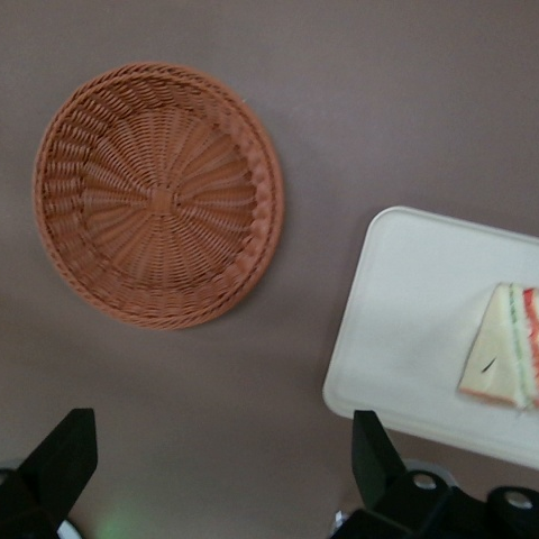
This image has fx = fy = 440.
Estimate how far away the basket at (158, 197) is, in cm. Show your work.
Actual span ≈ 29.1 cm
Edge pixels: (158, 64), (158, 328)
Span in the image = 328 - 64 = 264 px
Depth = focal length × actual span / span in the image = 440 × 29.1 / 264 = 48.5 cm
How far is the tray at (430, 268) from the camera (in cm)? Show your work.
Actual span ≈ 26.9 cm
Edge pixels: (466, 448), (524, 235)
Span in the image = √((524 - 466)² + (448 - 235)²) = 221 px
Depth = focal length × actual span / span in the image = 440 × 26.9 / 221 = 53.6 cm
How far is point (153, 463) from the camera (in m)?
0.606
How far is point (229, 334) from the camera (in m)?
0.558
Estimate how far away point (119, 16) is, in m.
0.510
